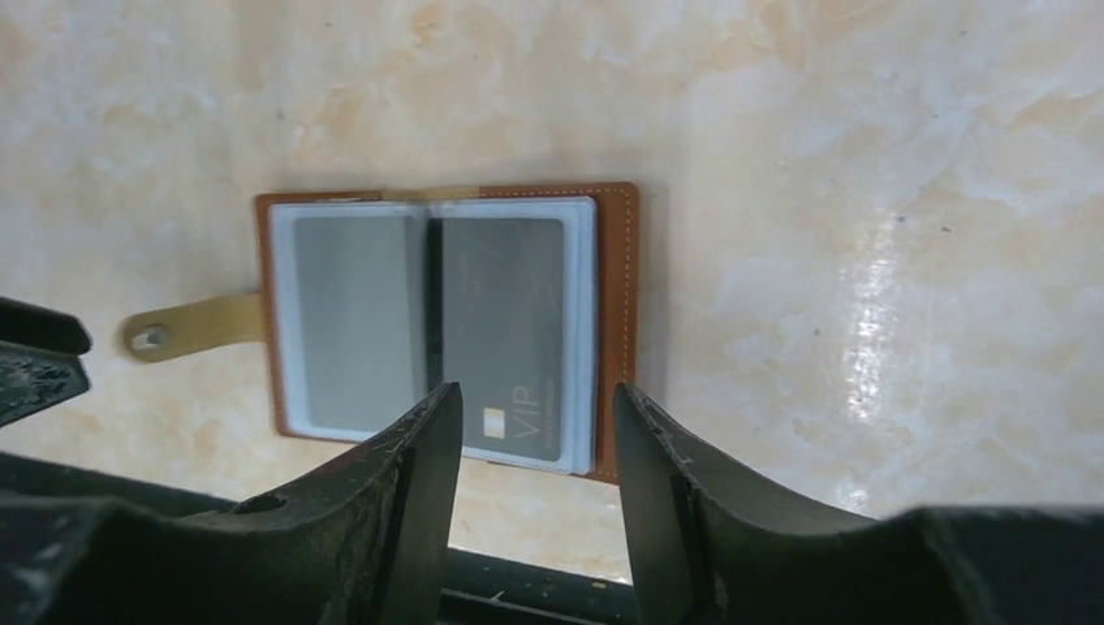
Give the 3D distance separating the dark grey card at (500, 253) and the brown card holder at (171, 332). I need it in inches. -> 6.0 in
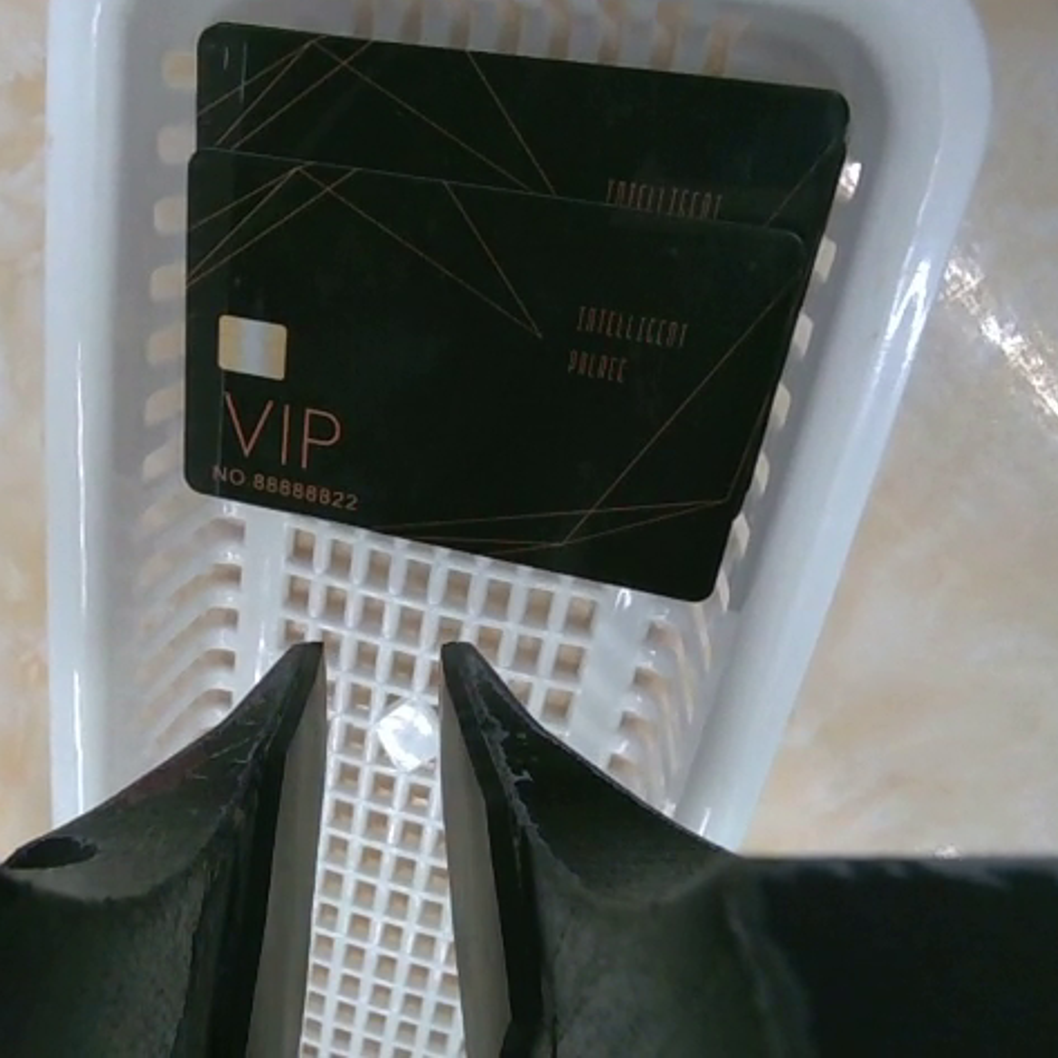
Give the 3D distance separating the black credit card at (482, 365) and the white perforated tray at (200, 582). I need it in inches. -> 3.0 in
